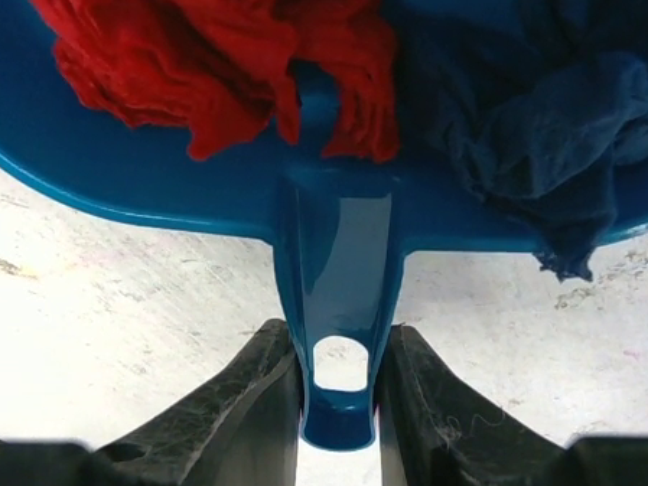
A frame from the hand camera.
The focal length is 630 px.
Guess how far pixel (117, 134) is from the lens. Tell me briefly. Depth: 10.3 cm.
Which object has the greater depth, pixel (430, 51) or pixel (62, 332)? Tell me briefly. Pixel (62, 332), it's more distant.
From where the camera sits, does pixel (55, 469) lie nearer than pixel (593, 150)? yes
What distance is pixel (321, 260) from the camera at? Tell me briefly. Depth: 11.0 cm.
Distance from camera to pixel (422, 398): does it exceed 20 cm? no
